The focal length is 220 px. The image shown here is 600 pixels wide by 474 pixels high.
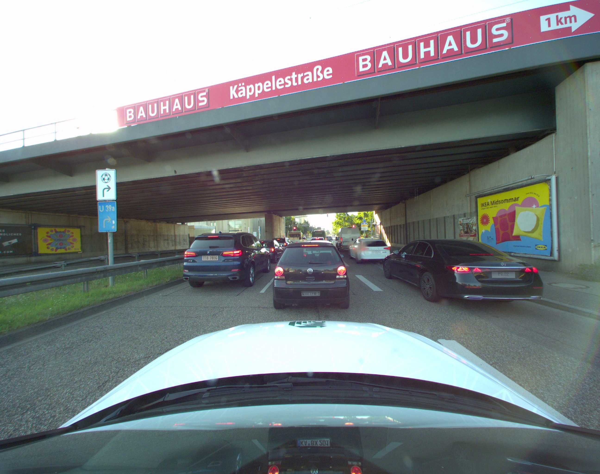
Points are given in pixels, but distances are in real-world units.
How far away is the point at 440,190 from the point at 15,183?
28902 millimetres

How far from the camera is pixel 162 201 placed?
19.6m

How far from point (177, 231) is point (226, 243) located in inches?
1561

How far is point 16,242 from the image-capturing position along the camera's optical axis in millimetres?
19505

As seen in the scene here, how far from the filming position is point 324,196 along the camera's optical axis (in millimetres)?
20369

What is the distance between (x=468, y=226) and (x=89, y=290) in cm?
1560

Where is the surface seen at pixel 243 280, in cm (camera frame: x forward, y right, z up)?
(699, -188, -139)

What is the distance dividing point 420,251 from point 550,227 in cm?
535

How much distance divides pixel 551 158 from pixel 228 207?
76.9 ft

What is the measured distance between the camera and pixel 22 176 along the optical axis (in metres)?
15.3

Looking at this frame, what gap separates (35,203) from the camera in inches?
714

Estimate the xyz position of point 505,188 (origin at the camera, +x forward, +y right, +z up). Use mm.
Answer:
(9248, 8283, 1934)

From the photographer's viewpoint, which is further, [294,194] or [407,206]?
[407,206]

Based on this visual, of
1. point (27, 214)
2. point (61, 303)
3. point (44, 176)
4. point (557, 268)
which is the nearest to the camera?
point (61, 303)

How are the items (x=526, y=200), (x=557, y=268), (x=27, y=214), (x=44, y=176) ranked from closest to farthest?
(x=557, y=268)
(x=526, y=200)
(x=44, y=176)
(x=27, y=214)

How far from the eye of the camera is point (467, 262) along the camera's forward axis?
4459 millimetres

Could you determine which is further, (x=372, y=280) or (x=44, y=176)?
(x=44, y=176)

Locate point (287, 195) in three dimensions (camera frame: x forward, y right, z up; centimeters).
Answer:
(1905, -143, 336)

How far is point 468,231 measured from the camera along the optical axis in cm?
1196

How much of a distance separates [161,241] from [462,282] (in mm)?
41575

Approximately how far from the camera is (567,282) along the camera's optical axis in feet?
19.5

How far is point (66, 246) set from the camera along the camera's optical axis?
2326 cm
